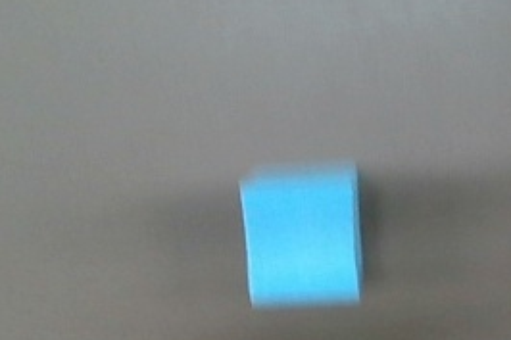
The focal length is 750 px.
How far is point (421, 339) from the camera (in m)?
0.45
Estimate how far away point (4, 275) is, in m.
0.46
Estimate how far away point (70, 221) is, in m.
0.45
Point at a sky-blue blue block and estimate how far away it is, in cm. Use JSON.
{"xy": [298, 210], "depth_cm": 38.2}
